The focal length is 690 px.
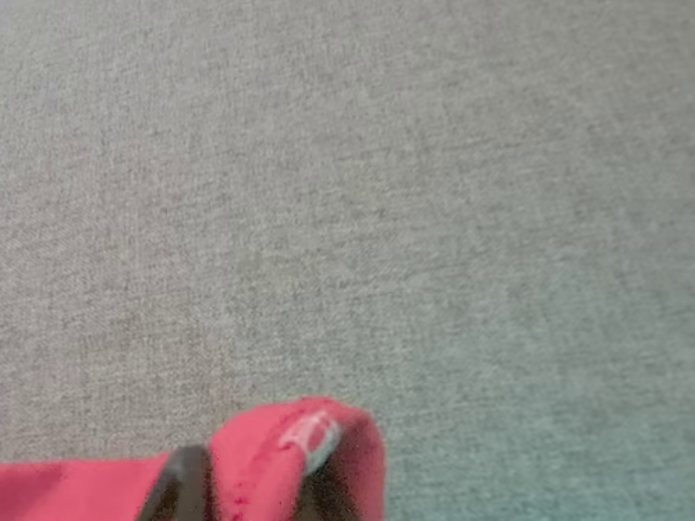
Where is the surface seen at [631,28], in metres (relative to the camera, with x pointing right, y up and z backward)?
(0.062, 0.050, -0.178)

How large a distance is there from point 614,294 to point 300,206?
0.066 m

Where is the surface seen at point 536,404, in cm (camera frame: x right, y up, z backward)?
(3.3, -2.5, -12.4)

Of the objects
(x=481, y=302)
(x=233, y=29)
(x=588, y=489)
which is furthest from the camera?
(x=233, y=29)

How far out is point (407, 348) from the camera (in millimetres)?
134

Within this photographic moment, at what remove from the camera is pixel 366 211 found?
0.155 metres

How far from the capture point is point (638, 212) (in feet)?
0.478

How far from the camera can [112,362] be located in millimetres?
141

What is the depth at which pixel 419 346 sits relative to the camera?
13.4cm

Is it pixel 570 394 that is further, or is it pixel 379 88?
pixel 379 88

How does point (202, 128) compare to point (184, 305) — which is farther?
point (202, 128)

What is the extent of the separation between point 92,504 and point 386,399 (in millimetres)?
60

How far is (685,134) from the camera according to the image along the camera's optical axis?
0.512ft

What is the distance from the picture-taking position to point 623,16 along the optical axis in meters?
0.181

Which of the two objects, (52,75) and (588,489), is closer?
(588,489)

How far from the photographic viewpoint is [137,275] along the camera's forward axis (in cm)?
15.5

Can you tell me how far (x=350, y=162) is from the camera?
6.51 inches

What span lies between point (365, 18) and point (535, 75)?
0.050m

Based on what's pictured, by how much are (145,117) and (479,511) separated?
0.134 meters

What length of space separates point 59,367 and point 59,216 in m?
0.046

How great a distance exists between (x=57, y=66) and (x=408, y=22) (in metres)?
0.106

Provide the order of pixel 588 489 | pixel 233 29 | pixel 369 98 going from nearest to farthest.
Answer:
pixel 588 489 → pixel 369 98 → pixel 233 29

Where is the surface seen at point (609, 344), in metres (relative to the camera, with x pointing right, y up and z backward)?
(0.046, -0.015, -0.130)
